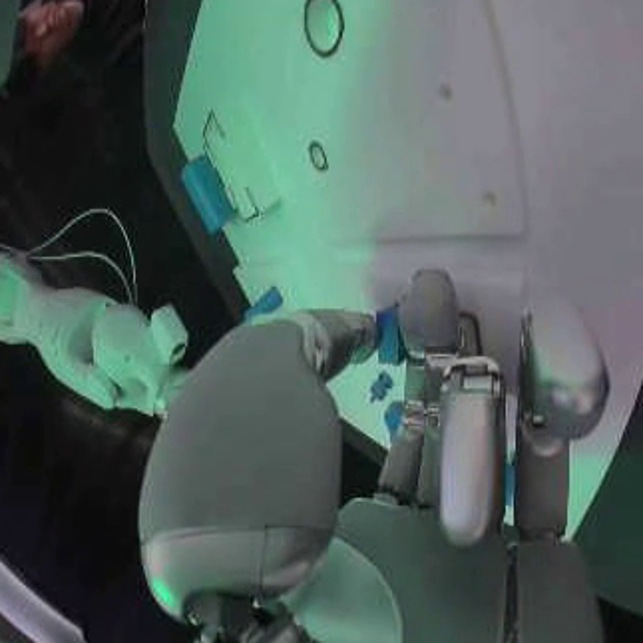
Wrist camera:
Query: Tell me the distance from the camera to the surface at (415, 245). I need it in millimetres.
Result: 118
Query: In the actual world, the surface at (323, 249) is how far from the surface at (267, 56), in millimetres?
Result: 101
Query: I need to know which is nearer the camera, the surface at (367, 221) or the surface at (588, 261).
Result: surface at (588, 261)
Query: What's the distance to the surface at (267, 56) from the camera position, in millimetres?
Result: 116
